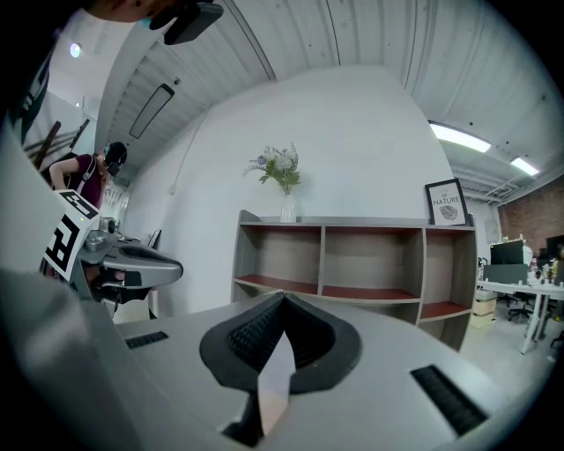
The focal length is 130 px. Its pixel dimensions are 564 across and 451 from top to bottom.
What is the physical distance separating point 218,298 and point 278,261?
319 mm

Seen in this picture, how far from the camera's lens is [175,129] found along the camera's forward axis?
3.589 ft

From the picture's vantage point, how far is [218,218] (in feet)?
1.78

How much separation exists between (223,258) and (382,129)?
78.9 cm

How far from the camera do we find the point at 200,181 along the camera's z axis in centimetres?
65.0

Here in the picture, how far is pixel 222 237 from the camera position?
51.8 cm

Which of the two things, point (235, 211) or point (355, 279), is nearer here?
point (355, 279)

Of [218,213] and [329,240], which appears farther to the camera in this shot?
[218,213]

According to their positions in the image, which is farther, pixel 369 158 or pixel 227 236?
pixel 227 236

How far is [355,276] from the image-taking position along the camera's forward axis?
0.34 meters

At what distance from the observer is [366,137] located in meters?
0.37

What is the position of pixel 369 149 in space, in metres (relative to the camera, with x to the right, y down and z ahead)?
(0.293, -0.268, 0.364)

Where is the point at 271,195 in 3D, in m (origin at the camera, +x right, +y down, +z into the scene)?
(-0.041, -0.116, 0.469)

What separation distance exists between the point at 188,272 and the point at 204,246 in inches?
7.49

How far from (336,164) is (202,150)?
83.3cm

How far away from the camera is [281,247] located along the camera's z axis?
423 millimetres

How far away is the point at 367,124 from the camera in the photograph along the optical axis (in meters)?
0.38
